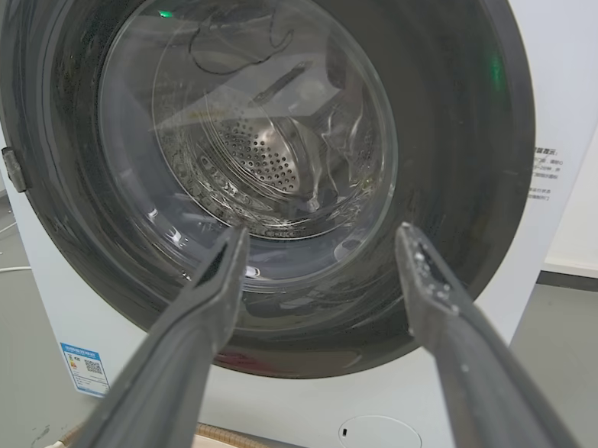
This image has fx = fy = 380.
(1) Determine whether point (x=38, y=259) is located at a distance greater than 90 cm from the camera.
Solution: No.
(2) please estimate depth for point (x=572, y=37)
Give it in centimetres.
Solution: 25.0 cm.
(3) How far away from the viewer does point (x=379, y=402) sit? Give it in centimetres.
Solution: 48.9 cm.
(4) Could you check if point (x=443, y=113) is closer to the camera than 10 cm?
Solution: No.
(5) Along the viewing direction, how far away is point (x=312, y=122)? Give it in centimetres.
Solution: 37.6 cm.
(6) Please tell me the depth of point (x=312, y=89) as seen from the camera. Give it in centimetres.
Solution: 35.7 cm.
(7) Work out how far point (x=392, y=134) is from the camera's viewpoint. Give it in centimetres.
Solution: 31.5 cm.
